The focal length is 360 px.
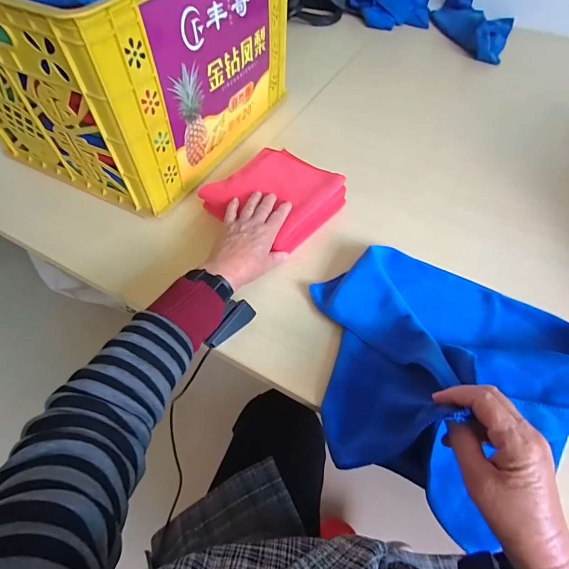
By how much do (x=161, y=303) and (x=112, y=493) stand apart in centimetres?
18.7

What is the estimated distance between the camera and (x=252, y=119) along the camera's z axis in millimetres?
747

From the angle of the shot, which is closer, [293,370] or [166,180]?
[293,370]

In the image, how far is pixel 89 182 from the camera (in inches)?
24.97

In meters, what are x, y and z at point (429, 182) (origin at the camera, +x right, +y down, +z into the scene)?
(0.300, -0.212, 0.744)

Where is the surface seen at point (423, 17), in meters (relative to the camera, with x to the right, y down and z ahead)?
(0.432, -0.830, 1.114)

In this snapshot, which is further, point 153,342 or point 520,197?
point 520,197

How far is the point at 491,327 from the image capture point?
0.474 meters

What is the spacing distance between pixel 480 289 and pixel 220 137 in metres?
0.513

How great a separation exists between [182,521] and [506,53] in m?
1.462

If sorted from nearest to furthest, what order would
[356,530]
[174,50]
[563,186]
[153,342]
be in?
[153,342]
[174,50]
[563,186]
[356,530]

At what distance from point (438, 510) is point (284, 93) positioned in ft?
2.718

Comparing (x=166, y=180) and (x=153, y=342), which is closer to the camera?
(x=153, y=342)

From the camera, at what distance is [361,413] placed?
1.292 feet

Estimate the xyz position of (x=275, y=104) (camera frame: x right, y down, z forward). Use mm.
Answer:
(-20, -406, 808)

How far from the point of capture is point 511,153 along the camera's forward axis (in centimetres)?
76.5

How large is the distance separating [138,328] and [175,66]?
375 mm

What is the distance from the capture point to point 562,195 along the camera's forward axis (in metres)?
0.672

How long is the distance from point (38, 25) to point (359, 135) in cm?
59.9

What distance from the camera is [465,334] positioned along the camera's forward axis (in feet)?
1.551

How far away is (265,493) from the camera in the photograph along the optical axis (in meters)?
0.495

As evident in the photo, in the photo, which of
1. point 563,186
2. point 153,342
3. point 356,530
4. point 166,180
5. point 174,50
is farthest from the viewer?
point 356,530

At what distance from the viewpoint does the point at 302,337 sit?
1.561ft
